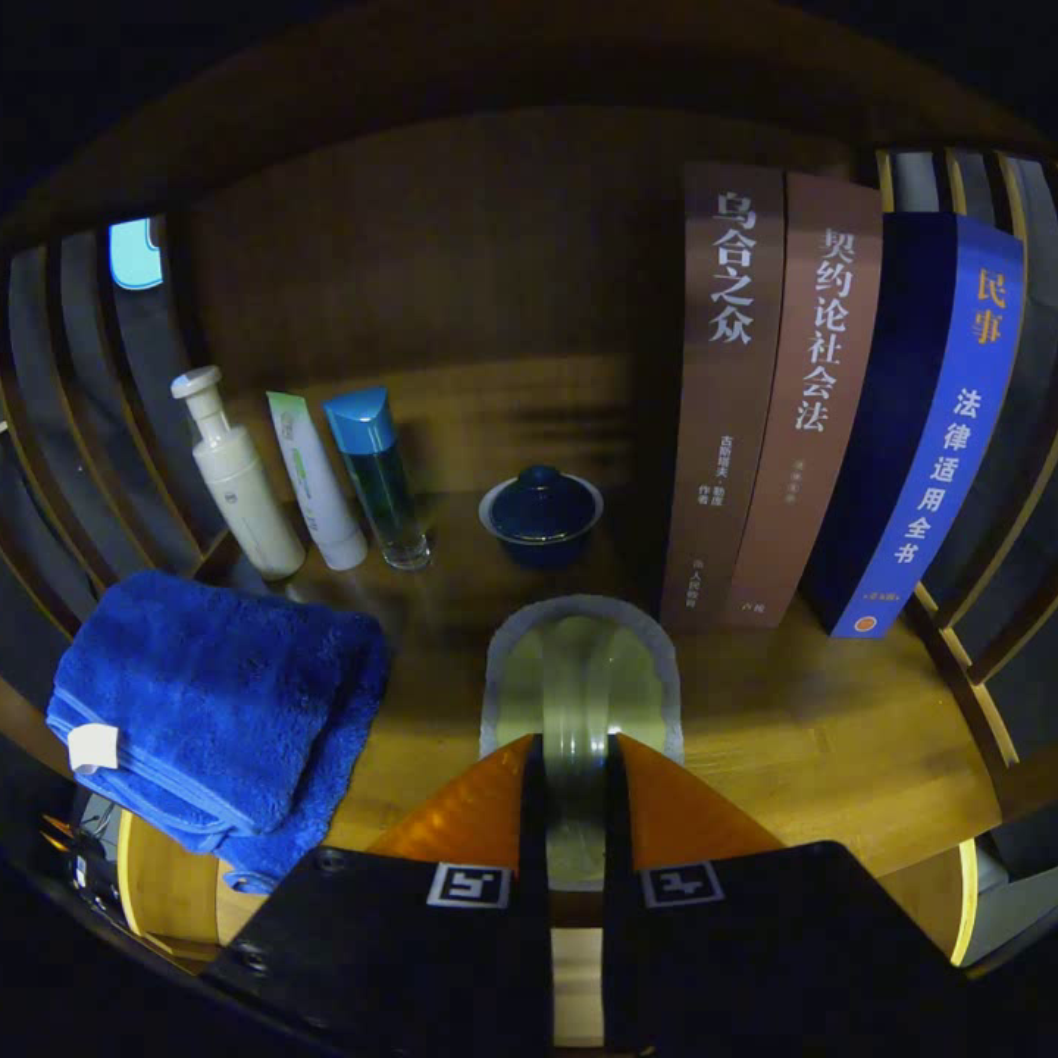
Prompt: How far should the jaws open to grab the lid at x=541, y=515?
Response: I'd say 6.7 cm.

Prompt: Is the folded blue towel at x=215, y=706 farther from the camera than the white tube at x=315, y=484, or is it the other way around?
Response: Farther: the white tube

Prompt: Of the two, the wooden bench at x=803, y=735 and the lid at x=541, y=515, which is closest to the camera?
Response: Should be the wooden bench.

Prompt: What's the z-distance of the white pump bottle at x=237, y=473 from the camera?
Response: 25.4 cm from the camera.

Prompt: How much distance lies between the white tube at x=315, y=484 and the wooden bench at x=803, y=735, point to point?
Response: Straight line: 32.9 cm.

